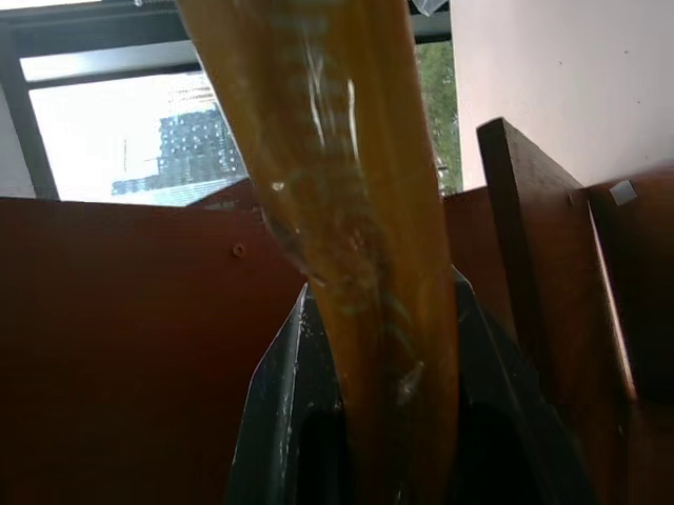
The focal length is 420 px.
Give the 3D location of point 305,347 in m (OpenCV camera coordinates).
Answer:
(-0.005, 0.015, 0.066)

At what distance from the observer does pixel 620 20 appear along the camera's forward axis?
0.284m

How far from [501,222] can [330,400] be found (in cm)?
11.1

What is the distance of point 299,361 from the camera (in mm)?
64

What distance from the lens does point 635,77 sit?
0.281 meters

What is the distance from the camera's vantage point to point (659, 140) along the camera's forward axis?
0.274m

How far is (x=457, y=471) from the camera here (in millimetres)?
61

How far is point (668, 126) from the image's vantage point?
0.266 meters

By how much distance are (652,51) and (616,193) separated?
0.307 feet

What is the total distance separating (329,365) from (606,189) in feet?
1.051

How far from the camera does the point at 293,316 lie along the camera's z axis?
0.243ft

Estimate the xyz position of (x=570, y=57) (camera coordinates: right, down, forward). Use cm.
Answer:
(19.1, -16.2, 33.5)

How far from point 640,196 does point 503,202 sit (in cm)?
20.5

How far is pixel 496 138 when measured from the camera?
0.473ft

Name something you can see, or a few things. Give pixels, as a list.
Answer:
- bookshelf [126, 336]
- book [348, 210]
